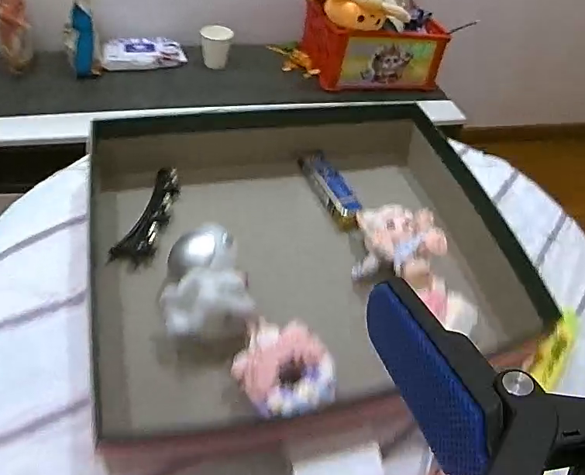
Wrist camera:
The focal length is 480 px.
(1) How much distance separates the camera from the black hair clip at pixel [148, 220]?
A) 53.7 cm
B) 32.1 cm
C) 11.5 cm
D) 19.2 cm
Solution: B
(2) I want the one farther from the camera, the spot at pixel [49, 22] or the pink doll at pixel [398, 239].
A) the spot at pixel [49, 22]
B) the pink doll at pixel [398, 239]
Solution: A
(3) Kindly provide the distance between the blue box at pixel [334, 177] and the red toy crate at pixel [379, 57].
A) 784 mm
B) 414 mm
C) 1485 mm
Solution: A
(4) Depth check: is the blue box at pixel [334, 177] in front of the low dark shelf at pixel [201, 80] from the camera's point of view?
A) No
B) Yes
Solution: B
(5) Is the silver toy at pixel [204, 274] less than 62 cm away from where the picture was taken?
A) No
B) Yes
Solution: B
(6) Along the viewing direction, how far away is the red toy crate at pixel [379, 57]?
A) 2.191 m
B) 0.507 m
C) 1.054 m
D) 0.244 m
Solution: C
